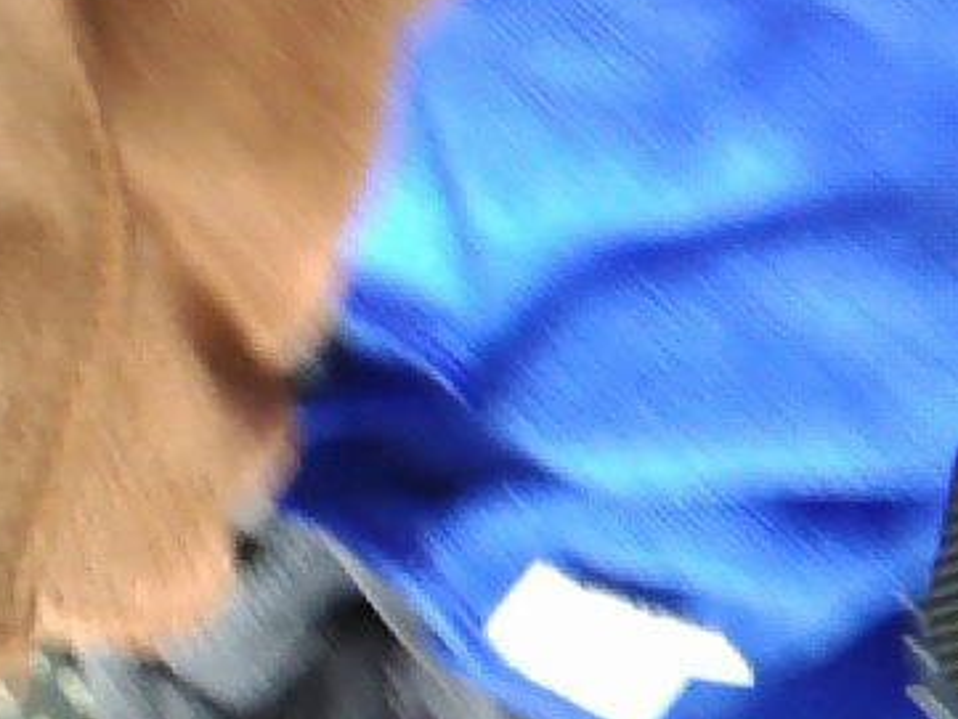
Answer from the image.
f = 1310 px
[request] Rotate the picture 90 degrees clockwise: which edge, top or bottom, is the reddish-brown towel at (x=107, y=94) now closer to?
[reply] Top
[request] To blur out the part of the reddish-brown towel at (x=107, y=94) for privacy, which half of the image should I blur, left or right?
[reply] Left
[request] Imagine wiping the image blank with a sideways stroke beginning at the right border. Does the blue cloth at (x=826, y=149) vanish ahead of the centre point?
[reply] Yes
